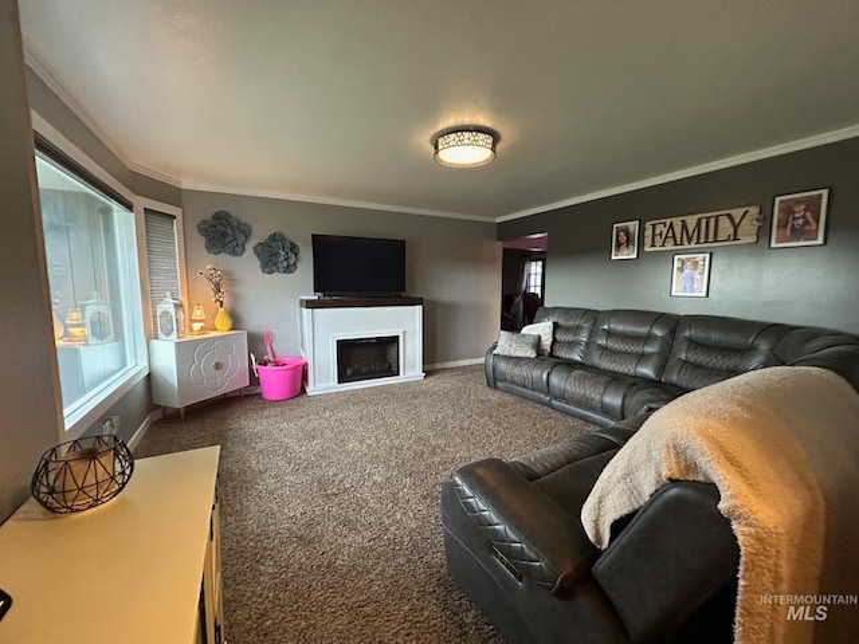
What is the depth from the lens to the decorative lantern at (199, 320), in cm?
350.0
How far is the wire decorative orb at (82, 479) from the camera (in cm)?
90.6
